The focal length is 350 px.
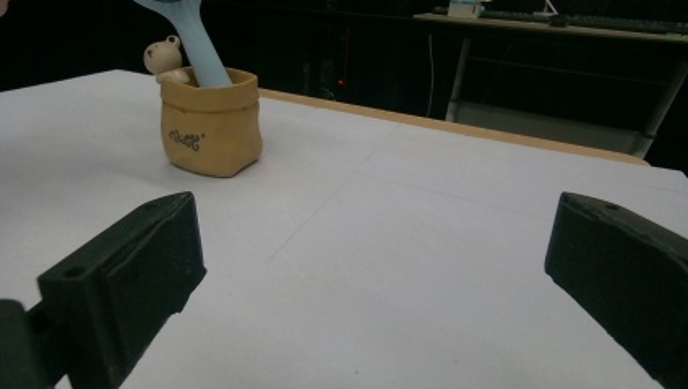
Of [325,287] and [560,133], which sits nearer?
[325,287]

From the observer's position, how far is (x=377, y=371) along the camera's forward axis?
6.10 inches

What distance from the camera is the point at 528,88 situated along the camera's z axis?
1.51 m

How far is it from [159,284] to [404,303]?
0.463 ft

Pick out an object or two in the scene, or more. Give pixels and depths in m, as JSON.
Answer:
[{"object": "tan pot", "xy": [213, 122], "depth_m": 0.273}]

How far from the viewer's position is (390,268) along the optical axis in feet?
0.69

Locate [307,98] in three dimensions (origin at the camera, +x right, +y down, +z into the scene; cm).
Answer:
(-5.7, -15.3, 56.1)

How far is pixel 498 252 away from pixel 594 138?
5.145 feet

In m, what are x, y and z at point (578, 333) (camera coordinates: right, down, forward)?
(0.118, 0.070, 0.176)

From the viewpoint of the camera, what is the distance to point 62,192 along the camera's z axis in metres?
0.27

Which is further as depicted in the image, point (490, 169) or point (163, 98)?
point (490, 169)

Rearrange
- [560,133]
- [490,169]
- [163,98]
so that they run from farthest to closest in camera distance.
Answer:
[560,133] → [490,169] → [163,98]

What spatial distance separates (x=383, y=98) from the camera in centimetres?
174.9

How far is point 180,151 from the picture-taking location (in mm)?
291

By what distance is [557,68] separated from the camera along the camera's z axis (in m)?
1.42

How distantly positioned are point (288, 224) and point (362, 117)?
251 mm

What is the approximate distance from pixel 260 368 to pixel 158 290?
9.9 cm

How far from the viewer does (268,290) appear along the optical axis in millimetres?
193
